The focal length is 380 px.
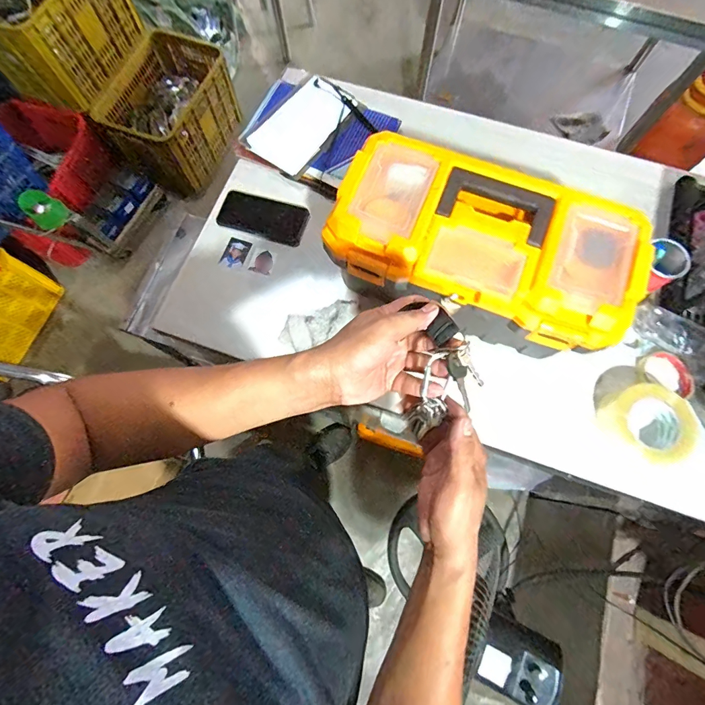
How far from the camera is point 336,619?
0.336 m

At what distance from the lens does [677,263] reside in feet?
1.998

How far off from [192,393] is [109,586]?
17.4cm

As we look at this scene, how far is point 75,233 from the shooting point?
1.533 metres

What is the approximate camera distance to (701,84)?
1.260 m

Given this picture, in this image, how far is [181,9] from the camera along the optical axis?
1.728 m

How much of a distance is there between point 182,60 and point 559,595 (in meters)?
2.390

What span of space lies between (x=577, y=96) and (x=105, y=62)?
7.288 feet

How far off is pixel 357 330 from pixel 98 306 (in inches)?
71.16

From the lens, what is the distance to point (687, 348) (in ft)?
1.996

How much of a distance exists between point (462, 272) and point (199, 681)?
468 millimetres

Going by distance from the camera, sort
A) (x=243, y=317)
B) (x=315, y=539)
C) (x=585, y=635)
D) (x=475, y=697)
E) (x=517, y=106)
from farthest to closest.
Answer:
(x=517, y=106) → (x=475, y=697) → (x=585, y=635) → (x=243, y=317) → (x=315, y=539)

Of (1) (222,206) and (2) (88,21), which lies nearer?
(1) (222,206)

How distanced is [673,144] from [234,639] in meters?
2.011

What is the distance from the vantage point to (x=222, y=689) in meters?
0.213

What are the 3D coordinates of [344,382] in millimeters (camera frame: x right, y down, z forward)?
(-7, 26, 337)

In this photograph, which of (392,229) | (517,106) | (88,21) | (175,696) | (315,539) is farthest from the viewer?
(517,106)

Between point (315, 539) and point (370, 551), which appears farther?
point (370, 551)

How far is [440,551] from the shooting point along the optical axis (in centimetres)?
34.3

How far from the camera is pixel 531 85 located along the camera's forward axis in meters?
2.098

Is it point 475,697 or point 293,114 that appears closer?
point 293,114

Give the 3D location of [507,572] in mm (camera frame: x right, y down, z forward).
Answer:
(527, 749, 1307)

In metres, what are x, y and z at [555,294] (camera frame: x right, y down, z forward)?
(0.260, -0.074, 0.492)
